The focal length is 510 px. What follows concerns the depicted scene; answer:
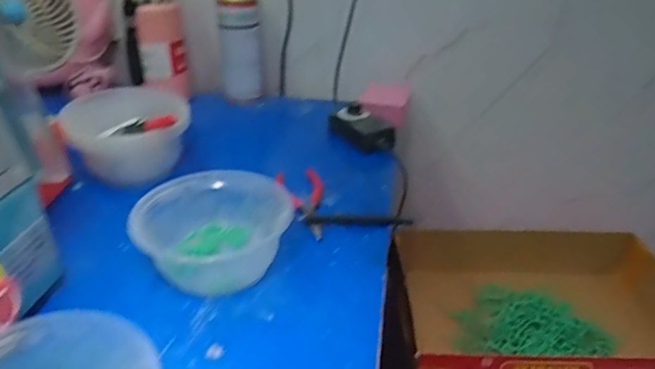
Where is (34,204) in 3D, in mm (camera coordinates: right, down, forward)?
(-226, 16, 397)

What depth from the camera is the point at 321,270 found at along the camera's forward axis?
0.470 metres

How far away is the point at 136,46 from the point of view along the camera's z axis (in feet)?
2.406

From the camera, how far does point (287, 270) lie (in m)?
0.467

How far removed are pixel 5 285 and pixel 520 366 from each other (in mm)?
562

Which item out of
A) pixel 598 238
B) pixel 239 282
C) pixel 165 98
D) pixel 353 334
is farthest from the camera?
pixel 598 238

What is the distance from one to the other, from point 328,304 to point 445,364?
0.853 feet

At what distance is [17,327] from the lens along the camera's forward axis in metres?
0.333

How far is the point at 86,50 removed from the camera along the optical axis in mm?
765

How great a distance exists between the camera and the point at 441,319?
31.01 inches

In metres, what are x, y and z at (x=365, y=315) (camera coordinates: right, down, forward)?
(0.031, 0.107, 0.420)

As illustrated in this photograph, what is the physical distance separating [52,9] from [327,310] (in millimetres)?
602

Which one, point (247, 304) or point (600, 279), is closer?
point (247, 304)

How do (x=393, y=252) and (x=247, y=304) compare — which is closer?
(x=247, y=304)

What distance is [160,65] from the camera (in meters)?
0.749

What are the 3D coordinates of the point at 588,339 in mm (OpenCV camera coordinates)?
(372, 220, 731)

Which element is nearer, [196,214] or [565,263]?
[196,214]

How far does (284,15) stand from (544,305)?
576 millimetres

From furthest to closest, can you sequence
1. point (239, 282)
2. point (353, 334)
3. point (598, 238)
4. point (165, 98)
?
point (598, 238), point (165, 98), point (239, 282), point (353, 334)

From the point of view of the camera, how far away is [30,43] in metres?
0.743

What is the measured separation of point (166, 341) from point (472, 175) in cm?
67.0

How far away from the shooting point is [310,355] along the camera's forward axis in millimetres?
389

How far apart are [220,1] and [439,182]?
52.0cm
